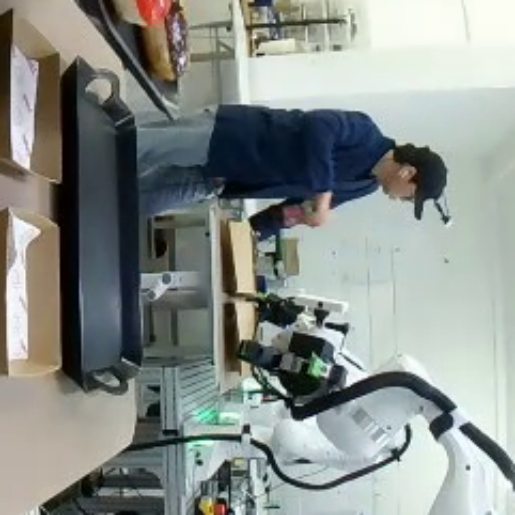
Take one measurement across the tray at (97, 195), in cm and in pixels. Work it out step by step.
Actual size ≈ 41.3 cm
Edge pixels: (95, 71), (104, 389)
Size in pixels = √((104 − 95)² + (389 − 71)²) = 318 px
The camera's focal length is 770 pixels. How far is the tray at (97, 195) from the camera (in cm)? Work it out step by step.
Depth = focal length × actual size / size in pixels = 770 × 41.3 / 318 = 100.0 cm
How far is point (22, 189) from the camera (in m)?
0.772
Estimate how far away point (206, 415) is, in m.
2.974
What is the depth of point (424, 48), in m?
4.483
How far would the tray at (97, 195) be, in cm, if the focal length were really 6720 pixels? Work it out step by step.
Depth = focal length × actual size / size in pixels = 6720 × 41.3 / 318 = 872.8 cm
